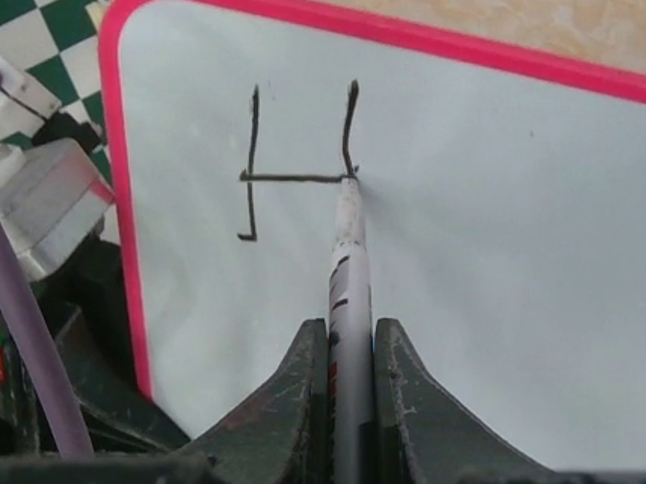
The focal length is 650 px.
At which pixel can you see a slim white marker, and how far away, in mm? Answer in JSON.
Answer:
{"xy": [347, 238], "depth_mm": 160}

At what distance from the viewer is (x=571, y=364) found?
0.187 metres

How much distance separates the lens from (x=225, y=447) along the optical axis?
7.4 cm

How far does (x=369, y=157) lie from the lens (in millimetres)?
170

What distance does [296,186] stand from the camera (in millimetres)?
184

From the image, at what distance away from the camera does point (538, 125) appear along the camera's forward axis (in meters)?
0.147

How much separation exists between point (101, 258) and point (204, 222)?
2.37 inches

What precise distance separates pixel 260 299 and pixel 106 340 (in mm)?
75

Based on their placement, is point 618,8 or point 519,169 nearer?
point 519,169

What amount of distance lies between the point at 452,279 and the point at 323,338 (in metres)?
0.073

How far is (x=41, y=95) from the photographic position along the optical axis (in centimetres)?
20.8

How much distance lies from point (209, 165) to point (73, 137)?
0.165ft

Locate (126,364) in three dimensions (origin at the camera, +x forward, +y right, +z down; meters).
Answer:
(0.262, -0.076, 0.048)

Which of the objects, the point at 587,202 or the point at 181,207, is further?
the point at 181,207

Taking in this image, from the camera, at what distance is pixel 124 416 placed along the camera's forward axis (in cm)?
25.8

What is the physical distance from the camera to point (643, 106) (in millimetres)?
136

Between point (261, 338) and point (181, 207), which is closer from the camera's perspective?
point (181, 207)

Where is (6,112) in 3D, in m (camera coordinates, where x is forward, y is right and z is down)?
(0.204, -0.095, -0.039)
